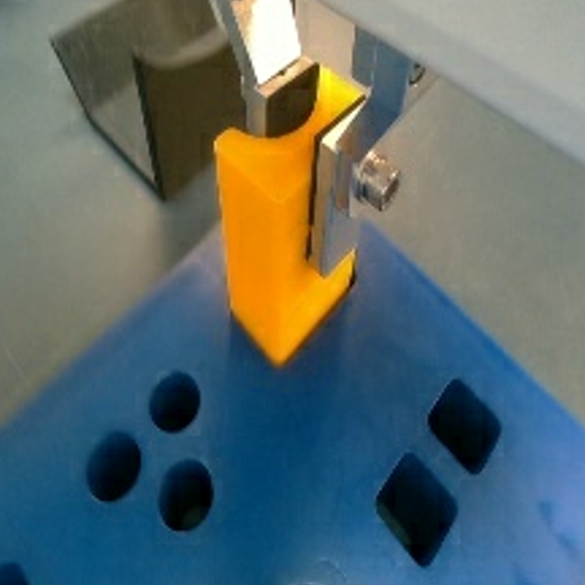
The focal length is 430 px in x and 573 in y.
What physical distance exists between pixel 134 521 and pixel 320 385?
2.93 inches

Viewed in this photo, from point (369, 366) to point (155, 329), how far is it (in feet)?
0.280

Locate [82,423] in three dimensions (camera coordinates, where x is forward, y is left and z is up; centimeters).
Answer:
(14.7, 7.5, -3.5)

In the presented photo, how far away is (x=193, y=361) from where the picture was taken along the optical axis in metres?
0.162

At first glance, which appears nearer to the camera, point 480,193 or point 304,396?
point 304,396

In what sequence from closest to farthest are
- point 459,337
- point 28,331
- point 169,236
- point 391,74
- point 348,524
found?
point 391,74 → point 348,524 → point 459,337 → point 28,331 → point 169,236

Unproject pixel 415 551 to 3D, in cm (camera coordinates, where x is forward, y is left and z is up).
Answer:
(17.7, -5.2, -8.2)

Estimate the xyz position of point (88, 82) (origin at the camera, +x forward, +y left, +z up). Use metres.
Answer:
(0.273, 0.133, 0.103)

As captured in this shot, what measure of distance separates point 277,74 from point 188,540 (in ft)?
0.372

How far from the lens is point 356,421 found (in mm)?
158

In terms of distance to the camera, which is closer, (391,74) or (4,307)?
(391,74)

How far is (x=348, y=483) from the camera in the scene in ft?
0.483

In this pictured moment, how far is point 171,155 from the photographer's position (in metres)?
0.242

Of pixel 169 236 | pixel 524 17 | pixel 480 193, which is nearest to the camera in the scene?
pixel 524 17

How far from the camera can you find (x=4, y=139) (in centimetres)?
26.8

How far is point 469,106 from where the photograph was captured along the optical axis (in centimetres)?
33.1

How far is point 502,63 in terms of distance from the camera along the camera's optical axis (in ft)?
0.227

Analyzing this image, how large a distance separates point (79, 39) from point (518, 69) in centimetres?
27.8

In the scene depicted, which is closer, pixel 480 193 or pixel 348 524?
pixel 348 524

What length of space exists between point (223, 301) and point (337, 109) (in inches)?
2.90

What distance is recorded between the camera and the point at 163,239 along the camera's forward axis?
24.7 cm

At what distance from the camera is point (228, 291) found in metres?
0.170

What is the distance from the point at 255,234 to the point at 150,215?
14.0 centimetres
